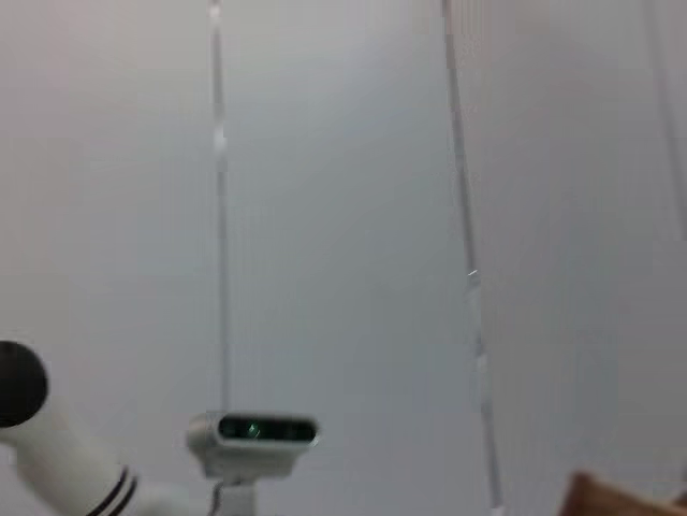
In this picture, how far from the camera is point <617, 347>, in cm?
It's roughly 84.8 centimetres from the lens.

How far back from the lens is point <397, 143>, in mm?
Looks like 1018 millimetres.

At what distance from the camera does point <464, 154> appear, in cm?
The depth is 105.2 centimetres.

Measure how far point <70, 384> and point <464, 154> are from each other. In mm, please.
approx 667 millimetres

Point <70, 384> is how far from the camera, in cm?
About 81.5 centimetres from the camera.

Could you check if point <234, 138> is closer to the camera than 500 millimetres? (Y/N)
N

